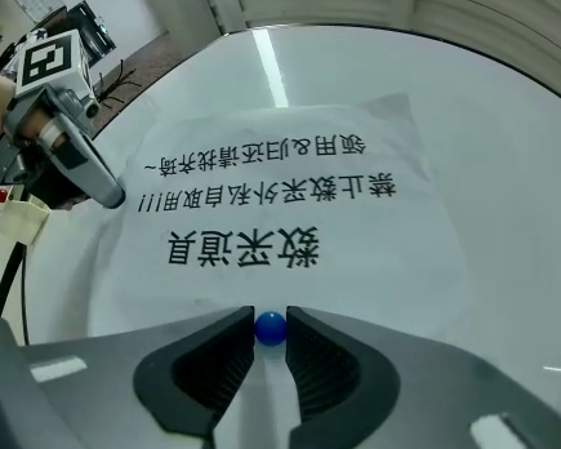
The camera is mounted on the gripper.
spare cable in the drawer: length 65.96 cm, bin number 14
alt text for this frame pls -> A gripper's dark jaws close on a small blue ball above a white table with a sheet of printed Chinese text.
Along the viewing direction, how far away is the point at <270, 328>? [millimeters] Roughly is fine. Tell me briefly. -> 111 mm, roughly.
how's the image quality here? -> A bit soft, with glare on the table
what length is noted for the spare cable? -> 65.96 cm
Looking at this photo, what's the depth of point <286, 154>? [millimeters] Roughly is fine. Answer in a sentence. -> I'd estimate 163 mm.
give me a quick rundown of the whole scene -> Two dark, ribbed gripper fingers meet around a small blue ball at the bottom of the view. Past them is a white table with a sheet of Chinese text that looks upside down from here. At the upper left there's another device with a black-and-white square marker on it.
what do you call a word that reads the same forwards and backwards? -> It's called a palindrome, like "level".
